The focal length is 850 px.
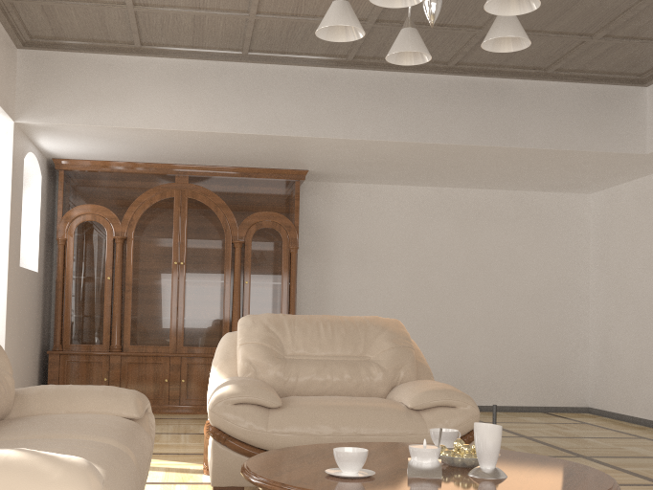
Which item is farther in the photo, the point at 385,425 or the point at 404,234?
the point at 404,234

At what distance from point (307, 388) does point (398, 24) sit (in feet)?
8.93

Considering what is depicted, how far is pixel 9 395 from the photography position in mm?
3098

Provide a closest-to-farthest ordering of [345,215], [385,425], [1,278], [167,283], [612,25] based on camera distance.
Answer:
1. [385,425]
2. [612,25]
3. [1,278]
4. [167,283]
5. [345,215]

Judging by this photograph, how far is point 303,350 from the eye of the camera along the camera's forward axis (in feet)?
14.9

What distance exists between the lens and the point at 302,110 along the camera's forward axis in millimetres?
6654

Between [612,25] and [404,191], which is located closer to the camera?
[612,25]

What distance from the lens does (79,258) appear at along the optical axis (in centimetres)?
768

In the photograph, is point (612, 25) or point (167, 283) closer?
point (612, 25)

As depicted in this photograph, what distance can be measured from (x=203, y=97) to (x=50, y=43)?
119cm

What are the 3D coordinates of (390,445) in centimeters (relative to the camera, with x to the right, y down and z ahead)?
(24, 75, 316)

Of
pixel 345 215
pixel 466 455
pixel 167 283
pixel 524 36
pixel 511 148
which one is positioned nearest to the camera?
pixel 466 455

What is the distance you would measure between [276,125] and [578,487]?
15.2ft

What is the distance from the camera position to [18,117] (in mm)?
6308

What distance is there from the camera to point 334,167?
7862mm

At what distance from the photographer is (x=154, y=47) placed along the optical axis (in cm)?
639

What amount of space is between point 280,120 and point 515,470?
14.4 feet

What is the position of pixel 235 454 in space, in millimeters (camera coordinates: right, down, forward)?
(-423, 969, 3881)

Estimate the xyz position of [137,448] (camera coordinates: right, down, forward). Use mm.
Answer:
(-623, 670, 2748)

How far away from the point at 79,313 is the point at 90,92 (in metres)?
2.21

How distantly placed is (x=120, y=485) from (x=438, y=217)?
6.99 meters

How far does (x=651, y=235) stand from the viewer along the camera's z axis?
7.88m

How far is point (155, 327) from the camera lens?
25.4ft
